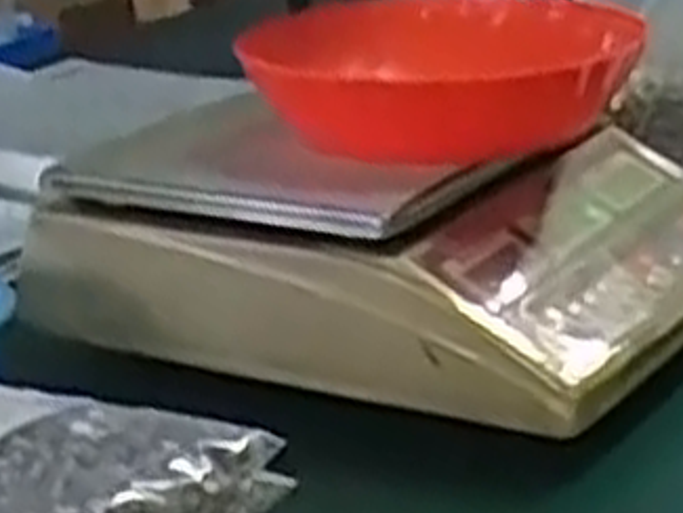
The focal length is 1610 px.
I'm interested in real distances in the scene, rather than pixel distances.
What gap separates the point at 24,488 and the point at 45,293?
344 mm

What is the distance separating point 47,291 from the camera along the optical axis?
0.83 meters

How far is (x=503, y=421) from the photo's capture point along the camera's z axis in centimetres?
71.1

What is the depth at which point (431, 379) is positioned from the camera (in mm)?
725

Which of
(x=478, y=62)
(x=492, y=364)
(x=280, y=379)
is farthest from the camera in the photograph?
(x=478, y=62)

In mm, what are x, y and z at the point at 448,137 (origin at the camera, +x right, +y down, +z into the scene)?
(54, -60, 812)

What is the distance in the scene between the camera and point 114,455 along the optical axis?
1.725 ft

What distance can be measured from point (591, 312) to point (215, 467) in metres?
0.27

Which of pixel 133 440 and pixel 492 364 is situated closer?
pixel 133 440

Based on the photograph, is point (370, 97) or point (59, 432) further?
point (370, 97)

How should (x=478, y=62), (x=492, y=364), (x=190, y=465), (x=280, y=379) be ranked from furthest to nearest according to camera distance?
(x=478, y=62), (x=280, y=379), (x=492, y=364), (x=190, y=465)

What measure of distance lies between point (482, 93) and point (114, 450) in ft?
1.07

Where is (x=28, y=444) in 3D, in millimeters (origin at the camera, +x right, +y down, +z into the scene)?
(-101, 61, 525)

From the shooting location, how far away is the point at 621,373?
2.371ft

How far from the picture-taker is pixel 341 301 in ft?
2.43

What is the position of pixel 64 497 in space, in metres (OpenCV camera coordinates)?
(-0.085, 0.074, 0.499)

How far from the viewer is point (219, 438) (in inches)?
21.34

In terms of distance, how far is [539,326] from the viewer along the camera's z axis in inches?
28.68

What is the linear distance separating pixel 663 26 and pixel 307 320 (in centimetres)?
35.5

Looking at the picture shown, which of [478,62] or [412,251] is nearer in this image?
[412,251]

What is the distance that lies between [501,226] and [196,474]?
294 millimetres

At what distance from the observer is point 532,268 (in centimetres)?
75.2

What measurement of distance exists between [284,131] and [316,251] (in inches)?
4.30
